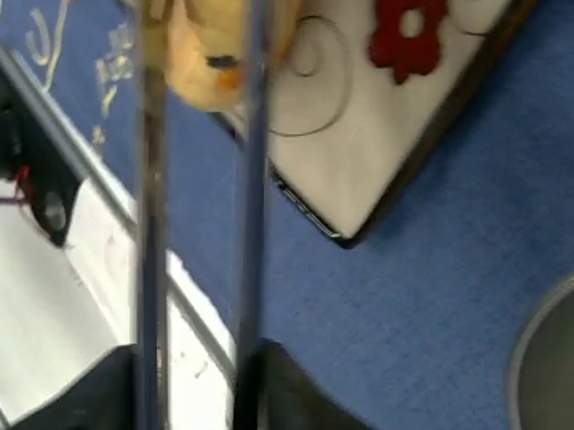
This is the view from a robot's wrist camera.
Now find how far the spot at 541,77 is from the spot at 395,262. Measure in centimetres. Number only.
8.7
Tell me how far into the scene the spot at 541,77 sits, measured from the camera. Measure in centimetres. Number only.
19.9
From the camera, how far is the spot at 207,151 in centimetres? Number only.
32.5
